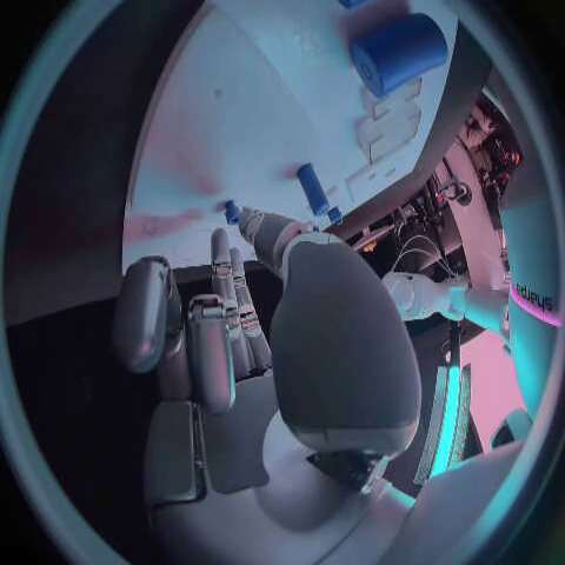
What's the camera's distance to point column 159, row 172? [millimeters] I'd estimate 78 millimeters.
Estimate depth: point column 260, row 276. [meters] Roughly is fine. The camera is 0.50 meters from point column 260, row 276.
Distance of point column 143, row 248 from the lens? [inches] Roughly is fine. Estimated at 5 inches.
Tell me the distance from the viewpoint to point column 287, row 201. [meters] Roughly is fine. 0.19 meters from the camera.
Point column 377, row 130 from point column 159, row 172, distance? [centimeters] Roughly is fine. I get 18 centimeters.
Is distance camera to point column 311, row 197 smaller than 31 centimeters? Yes.
